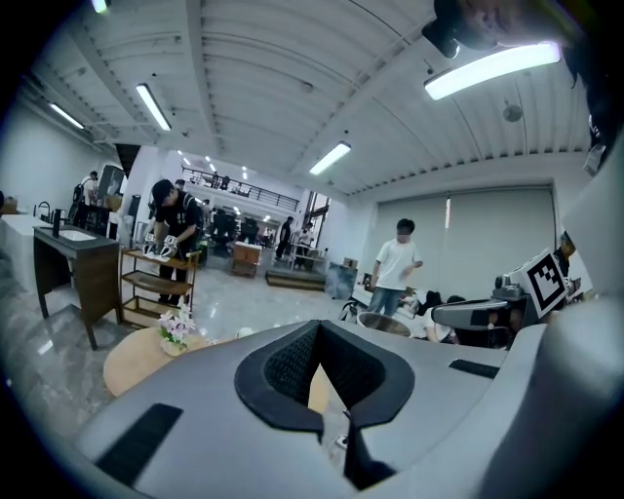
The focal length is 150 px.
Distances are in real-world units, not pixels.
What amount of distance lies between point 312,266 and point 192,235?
399.2cm

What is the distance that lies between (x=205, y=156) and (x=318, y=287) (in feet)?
14.064

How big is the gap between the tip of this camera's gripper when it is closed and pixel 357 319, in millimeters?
1548

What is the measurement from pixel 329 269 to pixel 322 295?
0.673 m

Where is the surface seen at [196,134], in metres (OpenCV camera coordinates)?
(-2.472, -2.355, 2.110)

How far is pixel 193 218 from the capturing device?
117.3 centimetres

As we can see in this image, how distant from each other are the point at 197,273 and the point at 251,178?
4.024 m

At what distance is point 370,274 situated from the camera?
3276 millimetres

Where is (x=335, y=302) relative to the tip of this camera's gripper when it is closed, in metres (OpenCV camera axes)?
(0.434, 1.130, 2.944)

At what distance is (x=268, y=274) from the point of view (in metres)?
3.436

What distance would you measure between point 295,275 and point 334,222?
2217 millimetres

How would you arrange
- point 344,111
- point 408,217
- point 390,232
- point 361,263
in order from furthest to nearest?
point 361,263 → point 390,232 → point 408,217 → point 344,111

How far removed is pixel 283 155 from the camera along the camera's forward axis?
112.52 inches

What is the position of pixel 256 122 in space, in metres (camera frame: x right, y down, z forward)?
(-0.965, -2.078, 1.905)

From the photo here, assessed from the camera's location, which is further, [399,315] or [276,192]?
[276,192]

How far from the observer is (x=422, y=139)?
1516 millimetres

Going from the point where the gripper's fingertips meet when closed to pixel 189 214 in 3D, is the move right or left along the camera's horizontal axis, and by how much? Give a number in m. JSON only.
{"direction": "left", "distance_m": 1.204}

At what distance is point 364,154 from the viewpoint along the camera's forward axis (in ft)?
7.527

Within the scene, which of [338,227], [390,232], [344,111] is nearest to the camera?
[344,111]

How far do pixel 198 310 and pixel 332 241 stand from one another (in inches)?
153.75

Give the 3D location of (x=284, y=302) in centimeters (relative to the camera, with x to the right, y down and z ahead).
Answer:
(-54.4, 95.9, 245.9)

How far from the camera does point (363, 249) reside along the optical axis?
136.18 inches

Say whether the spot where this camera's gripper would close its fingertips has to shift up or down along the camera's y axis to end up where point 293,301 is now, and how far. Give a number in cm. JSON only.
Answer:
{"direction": "down", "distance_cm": 93.6}

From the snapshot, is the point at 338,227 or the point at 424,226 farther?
the point at 338,227

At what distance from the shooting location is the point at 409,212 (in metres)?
2.716

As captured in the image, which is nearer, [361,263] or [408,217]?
[408,217]

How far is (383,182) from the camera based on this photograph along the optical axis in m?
3.062
